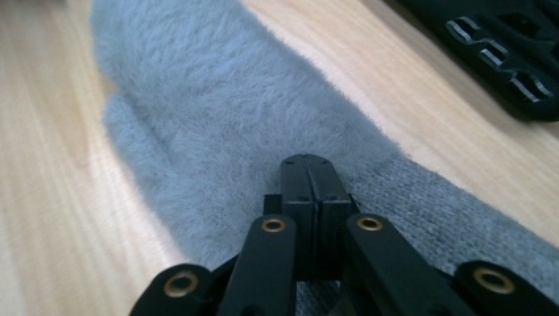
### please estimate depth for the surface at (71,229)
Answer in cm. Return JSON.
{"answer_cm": 12.4}

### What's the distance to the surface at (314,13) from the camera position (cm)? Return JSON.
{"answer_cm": 16.9}

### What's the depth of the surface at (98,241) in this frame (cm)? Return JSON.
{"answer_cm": 12.1}

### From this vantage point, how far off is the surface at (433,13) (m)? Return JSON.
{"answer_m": 0.143}

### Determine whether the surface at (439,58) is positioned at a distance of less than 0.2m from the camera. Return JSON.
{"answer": true}

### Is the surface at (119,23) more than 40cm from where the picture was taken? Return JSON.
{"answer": false}

